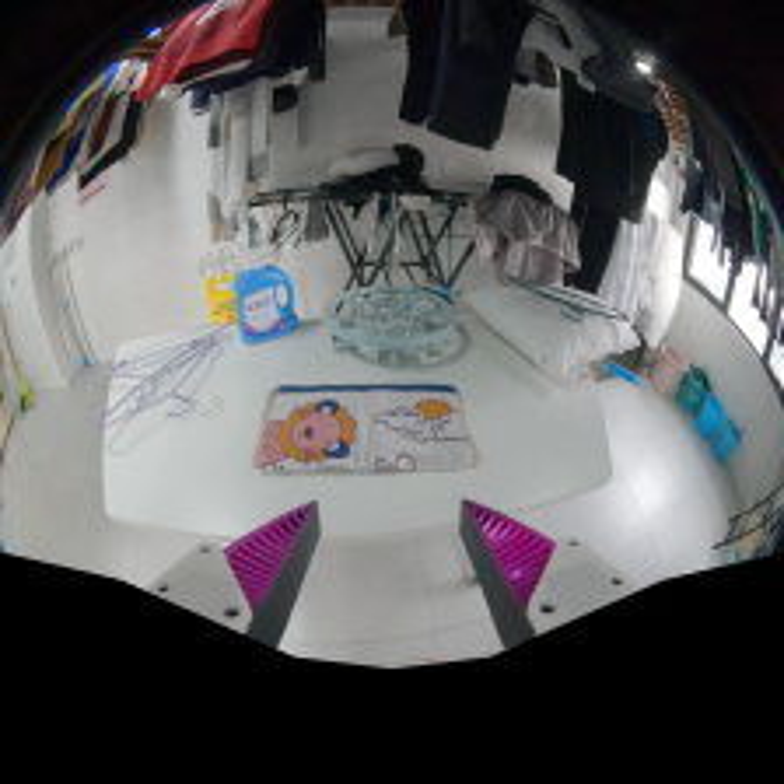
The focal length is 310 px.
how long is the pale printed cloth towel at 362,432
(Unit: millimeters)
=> around 346 mm
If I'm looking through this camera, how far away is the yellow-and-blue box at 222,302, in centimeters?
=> around 148.8 cm
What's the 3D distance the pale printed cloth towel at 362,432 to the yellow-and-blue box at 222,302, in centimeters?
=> around 146.5 cm
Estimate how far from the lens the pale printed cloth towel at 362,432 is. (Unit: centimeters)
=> around 49.1 cm
